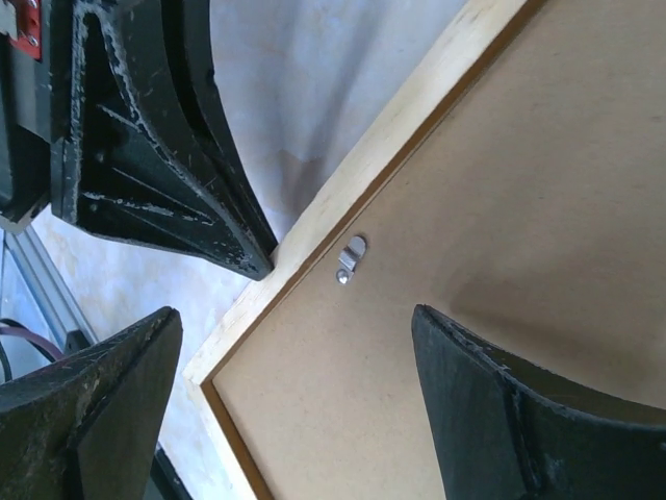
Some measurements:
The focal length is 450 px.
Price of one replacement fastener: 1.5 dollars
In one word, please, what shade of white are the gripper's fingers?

Black

Is point (32, 454) out past 10 cm from the camera?

no

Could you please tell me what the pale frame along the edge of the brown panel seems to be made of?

It seems to be made of light-colored wood.

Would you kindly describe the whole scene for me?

A flat brown panel set in a pale frame lies at an angle across the view, with a little metal fastener attached near one edge. Dark gripper parts reach in from the left and the bottom, and a light, mottled surface shows behind the frame. Some cables and a metallic bar are partly visible at the lower left.

I want to know how far point (258, 209) is from the camera. [centimeters] Reply in plain English.

The depth of point (258, 209) is 18.3 cm.

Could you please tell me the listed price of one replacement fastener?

1.5 dollars

